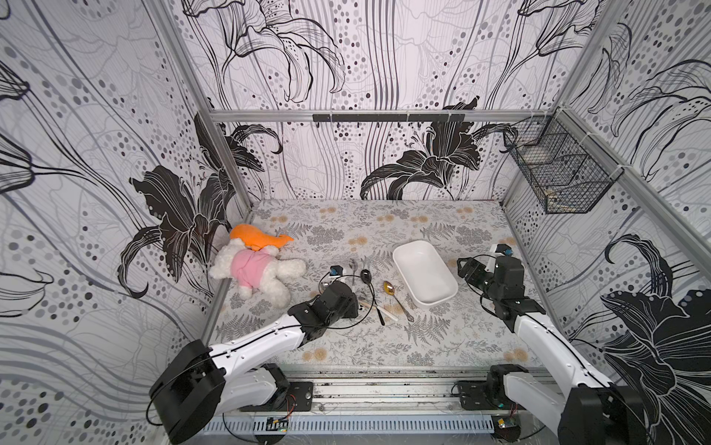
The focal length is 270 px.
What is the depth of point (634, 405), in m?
0.40
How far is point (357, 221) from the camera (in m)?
1.18
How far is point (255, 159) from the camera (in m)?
1.09
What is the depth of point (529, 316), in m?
0.57
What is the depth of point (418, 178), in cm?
117.9
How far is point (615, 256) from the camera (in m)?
0.74
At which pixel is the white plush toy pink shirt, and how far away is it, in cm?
(250, 259), 93.6 cm
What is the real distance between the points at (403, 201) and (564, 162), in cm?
60.7
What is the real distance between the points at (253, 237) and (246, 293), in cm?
21.7
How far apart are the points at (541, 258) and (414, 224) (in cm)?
49.6
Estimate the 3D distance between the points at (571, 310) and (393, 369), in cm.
61.0
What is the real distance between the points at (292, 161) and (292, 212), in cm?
22.6
